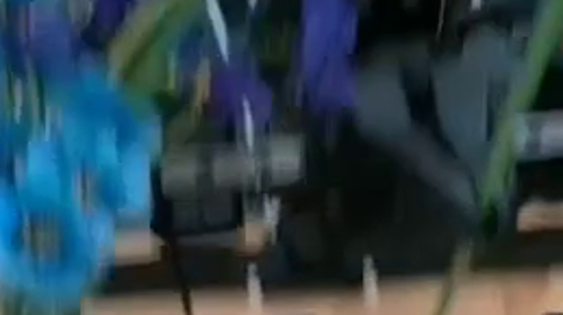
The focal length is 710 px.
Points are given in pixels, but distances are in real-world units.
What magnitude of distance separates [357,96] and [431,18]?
0.167 feet

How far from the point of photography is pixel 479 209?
18.7 cm

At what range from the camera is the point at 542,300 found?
1.826ft

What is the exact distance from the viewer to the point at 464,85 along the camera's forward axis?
241 mm

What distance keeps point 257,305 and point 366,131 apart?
441 millimetres

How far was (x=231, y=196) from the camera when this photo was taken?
0.25 meters

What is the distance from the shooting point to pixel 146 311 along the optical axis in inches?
25.96

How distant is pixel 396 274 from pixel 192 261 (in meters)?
0.21

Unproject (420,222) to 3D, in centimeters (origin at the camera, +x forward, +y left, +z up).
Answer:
(21.1, -4.3, -2.0)

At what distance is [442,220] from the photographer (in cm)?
19.9

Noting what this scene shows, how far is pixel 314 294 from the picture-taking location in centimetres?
63.8

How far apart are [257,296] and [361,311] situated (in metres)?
0.10

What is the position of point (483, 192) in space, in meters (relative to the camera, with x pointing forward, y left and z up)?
(0.193, -0.057, -0.010)

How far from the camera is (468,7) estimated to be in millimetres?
262

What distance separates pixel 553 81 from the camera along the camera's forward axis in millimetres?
261

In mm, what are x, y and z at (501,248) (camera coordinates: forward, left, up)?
(627, -202, -84)
